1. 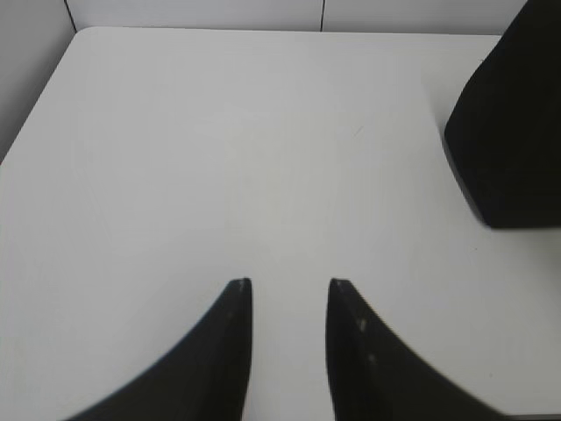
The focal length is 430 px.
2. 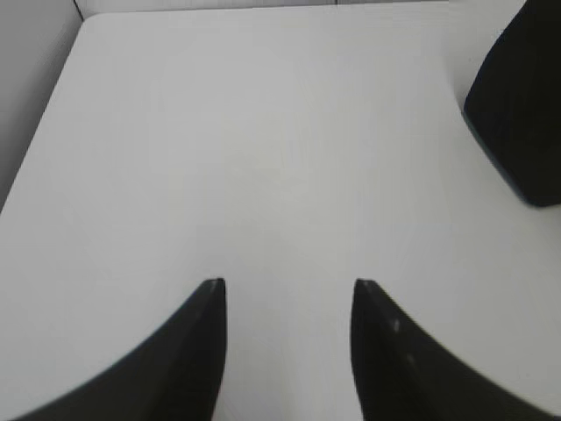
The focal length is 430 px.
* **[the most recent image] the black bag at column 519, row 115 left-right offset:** Right by 20 centimeters.
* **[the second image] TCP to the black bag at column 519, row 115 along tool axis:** 27 centimeters.
